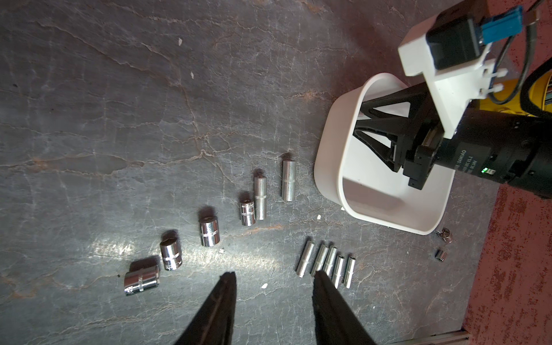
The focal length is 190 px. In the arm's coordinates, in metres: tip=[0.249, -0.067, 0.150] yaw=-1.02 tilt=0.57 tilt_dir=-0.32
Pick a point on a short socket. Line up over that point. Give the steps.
Short socket: at (210, 222)
Spot straight below the gripper: (219, 205)
Offset right in the image ≈ -0.013 m
Offset up in the image ≈ -0.010 m
Image right, in the arm's axes = (cos(yaw), sin(yaw)) = (cos(-1.02), sin(-1.02)) = (0.523, -0.852)
Image up, in the arm's axes = (-sin(yaw), cos(yaw)) = (0.852, 0.523)
Move = offset right * image right + offset up * image up = -0.013 * (0.523, -0.852) + (-0.010) * (0.852, 0.523) = (-0.015, 0.006) m
Goal = tip + move = (0.249, -0.067) + (-0.015, 0.006) = (0.234, -0.061) m
Length of the move = sqrt((-0.015)^2 + 0.006^2) = 0.016 m
Lined up before the move (within 0.02 m)? 0.016 < 0.02, so yes
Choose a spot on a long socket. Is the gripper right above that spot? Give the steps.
Long socket: at (309, 247)
Spot straight below the gripper: (219, 205)
Offset right in the image ≈ 0.122 m
Offset up in the image ≈ -0.071 m
Image right, in the arm's axes = (cos(yaw), sin(yaw)) = (cos(-1.02), sin(-1.02)) = (0.523, -0.852)
Image up, in the arm's axes = (-sin(yaw), cos(yaw)) = (0.852, 0.523)
Move = offset right * image right + offset up * image up = 0.122 * (0.523, -0.852) + (-0.071) * (0.852, 0.523) = (0.003, -0.141) m
Goal = tip + move = (0.249, -0.067) + (0.003, -0.141) = (0.252, -0.208) m
Length of the move = sqrt(0.003^2 + (-0.141)^2) = 0.141 m
Lined up (within 0.02 m)? 0.141 >= 0.02, so no
